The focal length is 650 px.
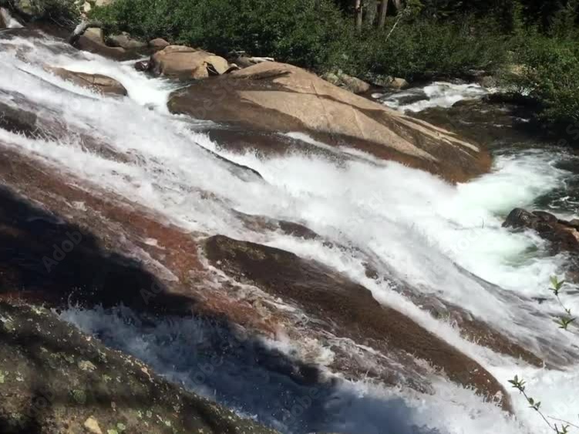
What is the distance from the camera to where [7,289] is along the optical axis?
418 cm

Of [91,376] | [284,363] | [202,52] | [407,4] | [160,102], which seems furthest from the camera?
[407,4]

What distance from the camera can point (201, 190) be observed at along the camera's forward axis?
285 inches

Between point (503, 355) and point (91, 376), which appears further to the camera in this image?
point (503, 355)

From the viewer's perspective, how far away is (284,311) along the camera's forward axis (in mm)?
5227

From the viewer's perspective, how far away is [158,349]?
4382 millimetres

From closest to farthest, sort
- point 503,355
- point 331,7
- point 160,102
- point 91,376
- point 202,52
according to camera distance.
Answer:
point 91,376, point 503,355, point 160,102, point 202,52, point 331,7

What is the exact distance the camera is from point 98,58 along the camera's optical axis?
49.3 feet

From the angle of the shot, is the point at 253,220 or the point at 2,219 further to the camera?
the point at 253,220

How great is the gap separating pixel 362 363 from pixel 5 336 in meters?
3.38

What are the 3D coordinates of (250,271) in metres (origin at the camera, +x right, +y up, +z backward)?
(-0.34, -0.47, -5.55)

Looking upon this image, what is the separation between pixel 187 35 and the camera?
17.4 meters

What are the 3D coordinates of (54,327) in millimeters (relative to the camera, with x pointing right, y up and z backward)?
(-833, -391, -2273)

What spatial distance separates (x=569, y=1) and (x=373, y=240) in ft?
69.5

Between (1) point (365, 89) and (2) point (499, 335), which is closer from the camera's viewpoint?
(2) point (499, 335)

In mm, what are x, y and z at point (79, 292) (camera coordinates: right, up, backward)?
(-1471, -531, -4508)

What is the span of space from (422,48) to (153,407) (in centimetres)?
1869

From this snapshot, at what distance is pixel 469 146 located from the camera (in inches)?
520

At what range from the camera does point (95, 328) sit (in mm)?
4294

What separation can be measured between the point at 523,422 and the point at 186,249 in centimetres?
315

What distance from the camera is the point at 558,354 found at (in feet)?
22.4

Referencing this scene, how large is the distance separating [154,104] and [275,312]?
319 inches

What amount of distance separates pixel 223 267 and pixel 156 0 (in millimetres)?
14674
